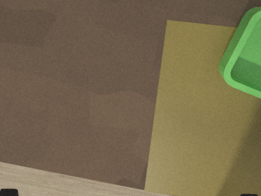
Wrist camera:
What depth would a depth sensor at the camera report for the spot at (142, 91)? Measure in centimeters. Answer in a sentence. The spot at (142, 91) sits about 41.3 centimeters away.
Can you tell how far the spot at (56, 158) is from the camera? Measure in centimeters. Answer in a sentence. It's roughly 45.8 centimeters from the lens.
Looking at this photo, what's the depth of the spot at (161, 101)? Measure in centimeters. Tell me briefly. Estimated at 41.5 centimeters.
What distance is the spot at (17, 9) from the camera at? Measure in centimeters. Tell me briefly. Roughly 38.8 centimeters from the viewpoint.
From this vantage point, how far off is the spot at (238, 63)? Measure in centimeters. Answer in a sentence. It's about 38.8 centimeters away.
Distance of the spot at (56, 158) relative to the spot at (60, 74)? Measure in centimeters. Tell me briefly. approx 12.5 centimeters
